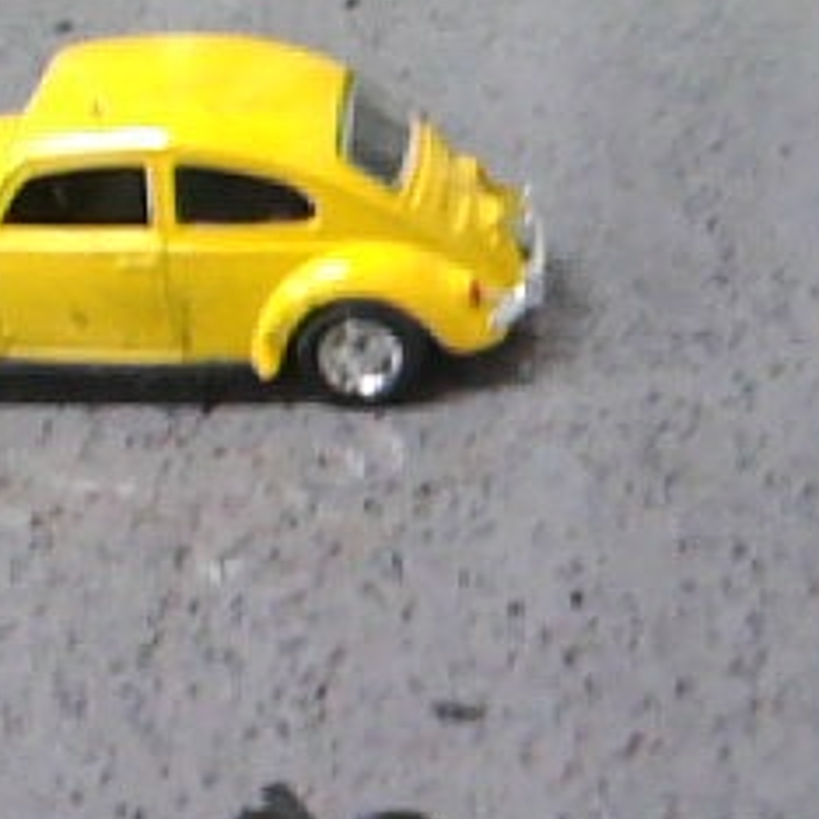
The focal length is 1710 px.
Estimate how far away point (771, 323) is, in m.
0.25
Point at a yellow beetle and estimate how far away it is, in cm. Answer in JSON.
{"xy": [194, 197], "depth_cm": 22.7}
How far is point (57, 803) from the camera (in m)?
0.18
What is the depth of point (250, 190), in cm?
22.6
